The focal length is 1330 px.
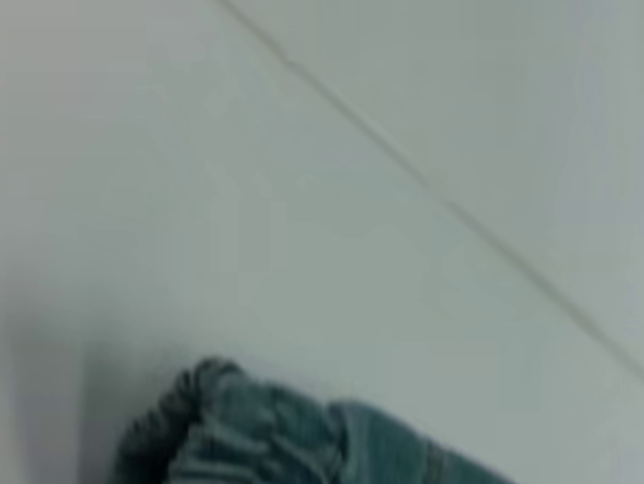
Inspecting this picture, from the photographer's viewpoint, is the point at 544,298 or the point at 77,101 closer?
the point at 77,101

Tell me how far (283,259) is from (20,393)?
4.10 inches

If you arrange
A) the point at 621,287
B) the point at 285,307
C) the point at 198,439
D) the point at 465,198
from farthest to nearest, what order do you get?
the point at 621,287 > the point at 465,198 > the point at 285,307 > the point at 198,439

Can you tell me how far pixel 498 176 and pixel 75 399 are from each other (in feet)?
0.785

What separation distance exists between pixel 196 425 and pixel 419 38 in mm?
240

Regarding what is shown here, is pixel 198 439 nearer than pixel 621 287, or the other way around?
pixel 198 439

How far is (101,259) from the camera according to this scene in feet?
0.935

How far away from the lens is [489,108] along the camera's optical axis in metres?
0.486

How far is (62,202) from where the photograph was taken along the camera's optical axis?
28.2 cm

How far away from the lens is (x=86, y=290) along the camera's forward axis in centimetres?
27.7

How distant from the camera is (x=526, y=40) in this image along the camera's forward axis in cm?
54.1

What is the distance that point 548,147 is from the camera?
515 mm

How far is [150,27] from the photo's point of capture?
335 mm

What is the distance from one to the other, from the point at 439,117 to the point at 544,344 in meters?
0.083

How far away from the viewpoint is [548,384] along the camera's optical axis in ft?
1.422

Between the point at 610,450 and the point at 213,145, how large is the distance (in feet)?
0.634

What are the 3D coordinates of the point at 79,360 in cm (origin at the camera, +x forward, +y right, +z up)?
(26.7, -4.9, -2.4)

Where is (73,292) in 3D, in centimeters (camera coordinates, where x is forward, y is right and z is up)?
(27.4, -5.1, -1.0)

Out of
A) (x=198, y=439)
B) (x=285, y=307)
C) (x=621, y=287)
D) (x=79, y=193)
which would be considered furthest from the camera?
(x=621, y=287)

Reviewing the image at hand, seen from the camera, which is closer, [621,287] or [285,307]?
[285,307]

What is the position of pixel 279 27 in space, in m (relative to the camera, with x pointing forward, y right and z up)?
(0.387, -0.012, 0.062)

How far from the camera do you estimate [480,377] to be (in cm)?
39.9

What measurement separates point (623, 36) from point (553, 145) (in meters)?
0.149
